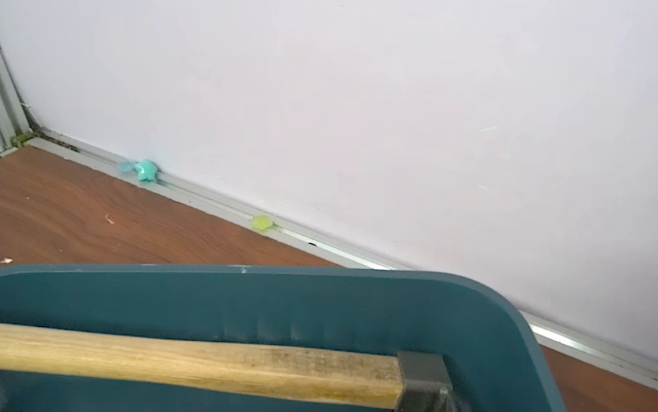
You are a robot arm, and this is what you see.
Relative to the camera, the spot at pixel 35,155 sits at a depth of 593 mm.
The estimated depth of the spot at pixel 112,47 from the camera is 504 mm.
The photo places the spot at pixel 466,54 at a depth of 328 mm.
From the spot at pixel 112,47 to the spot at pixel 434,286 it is 396 mm.
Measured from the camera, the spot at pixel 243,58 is 426 mm away.
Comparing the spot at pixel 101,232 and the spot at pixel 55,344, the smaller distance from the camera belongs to the spot at pixel 55,344.
